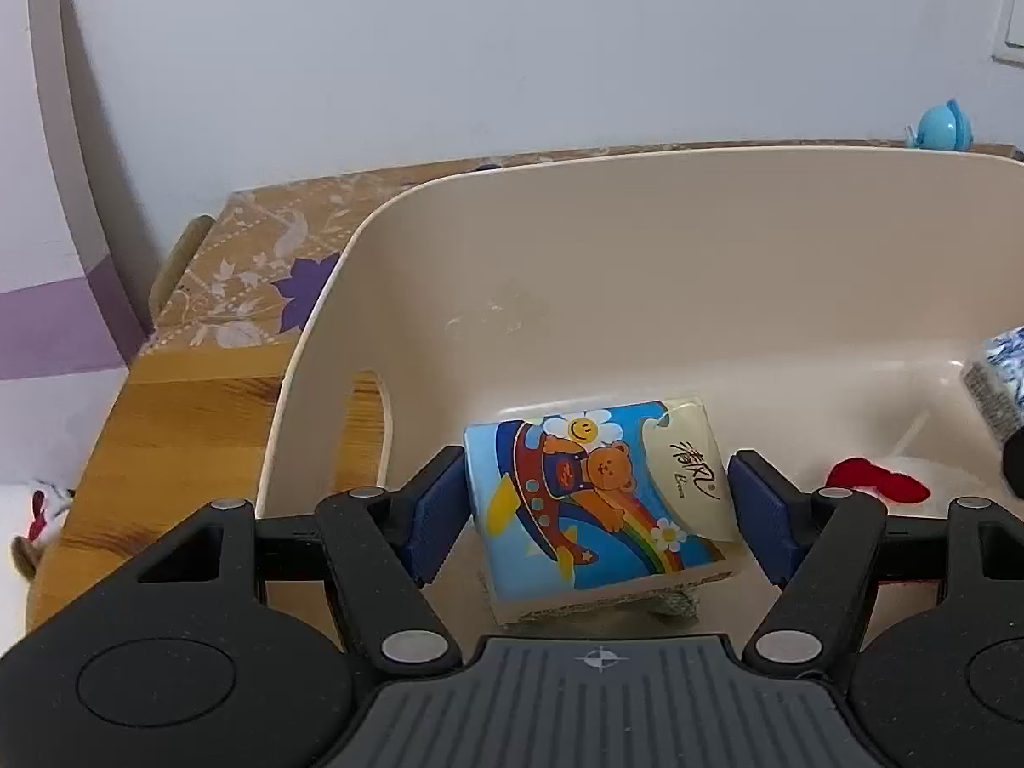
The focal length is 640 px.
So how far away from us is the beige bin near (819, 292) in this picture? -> ~27.7cm.
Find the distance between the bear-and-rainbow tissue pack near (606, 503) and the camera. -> ~13.7cm.
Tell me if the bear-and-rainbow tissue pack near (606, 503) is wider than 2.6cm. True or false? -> True.
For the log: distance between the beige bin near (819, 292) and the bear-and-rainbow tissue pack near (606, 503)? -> ~17.8cm.
